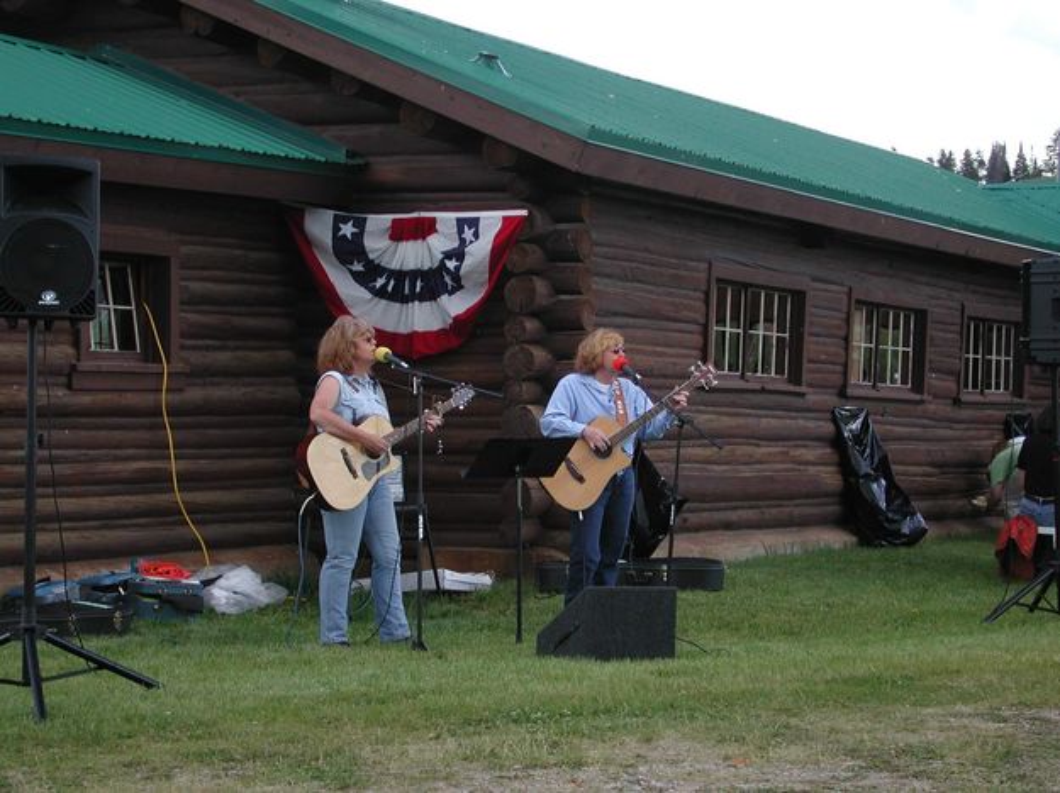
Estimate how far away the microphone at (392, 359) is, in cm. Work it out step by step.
Edge pixels: (374, 354), (410, 366)
Physical size across the view ≈ 21.0 cm
Size in the image = √((410 − 374)² + (366 − 354)²) = 38 px
Focal length ≈ 1880 px
Depth = focal length × physical size / size in the image = 1880 × 21.0 / 38 = 1038.9 cm
